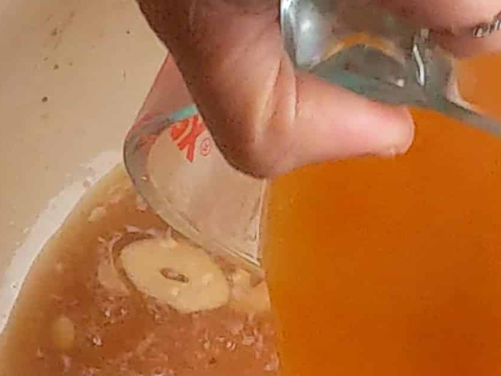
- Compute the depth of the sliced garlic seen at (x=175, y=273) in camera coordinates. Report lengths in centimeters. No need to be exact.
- Around 43 cm.
